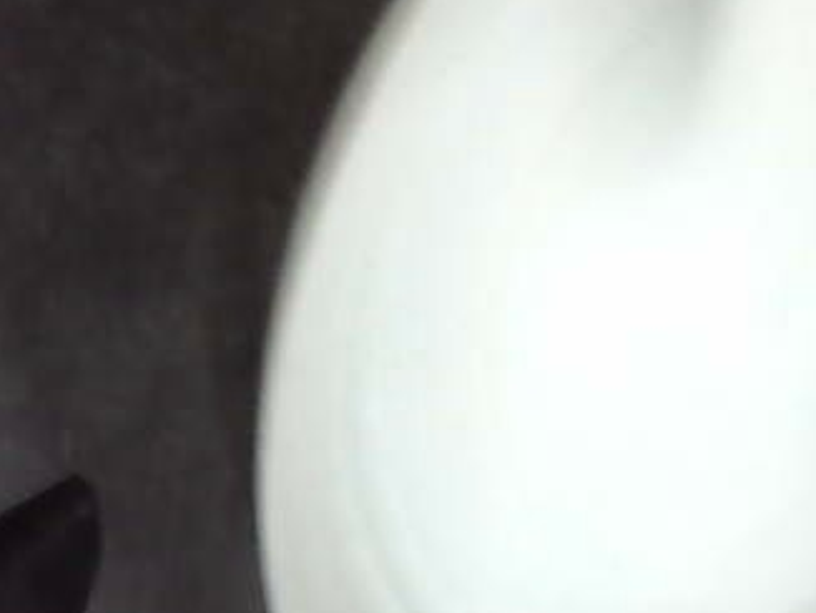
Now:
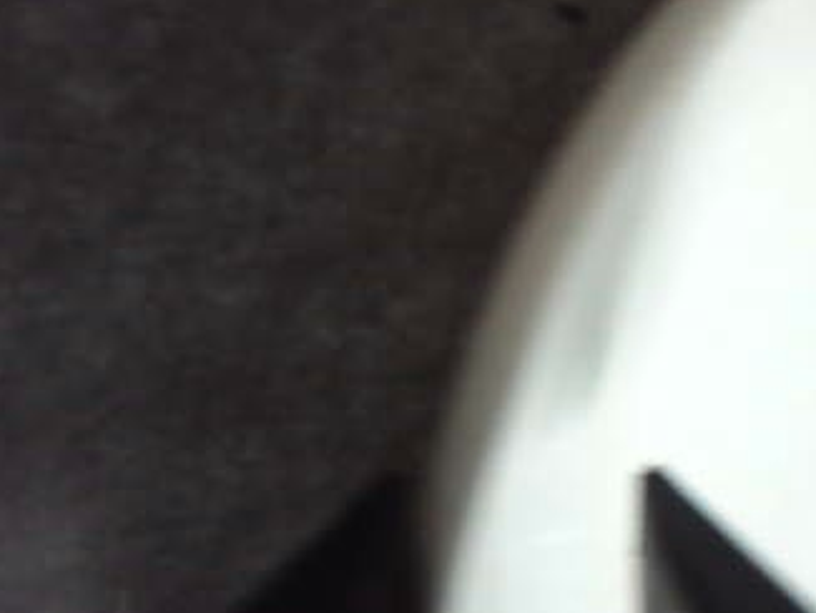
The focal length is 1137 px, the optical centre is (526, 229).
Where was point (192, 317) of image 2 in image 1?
[119, 184]
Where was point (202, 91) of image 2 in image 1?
out of view
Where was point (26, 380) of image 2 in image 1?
out of view
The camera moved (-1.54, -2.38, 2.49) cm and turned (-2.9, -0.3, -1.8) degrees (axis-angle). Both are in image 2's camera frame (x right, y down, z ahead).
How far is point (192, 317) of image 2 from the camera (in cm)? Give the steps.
Same point in image 1: (119, 184)
Lens distortion: small
With the camera's turn undone = (119, 184) rotated by (2.9, 0.3, 1.8) degrees = (127, 114)
Disparity in y = 114 − 317 = -203 px
Pixels from centre = 114 − 229 = -115 px
Depth = (focal length × move down − pixels from centre × move ahead) ÷ disparity = (1137 × (-2.38) − (-115) × 2.49) ÷ (-203) = (-2706.06 − (-286.35)) ÷ (-203) = -2419.71 ÷ (-203) = 11.9 cm
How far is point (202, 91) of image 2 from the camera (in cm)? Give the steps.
Same point in image 1: out of view, so can't triangulate
Depth by eye ≈ 11.1 cm
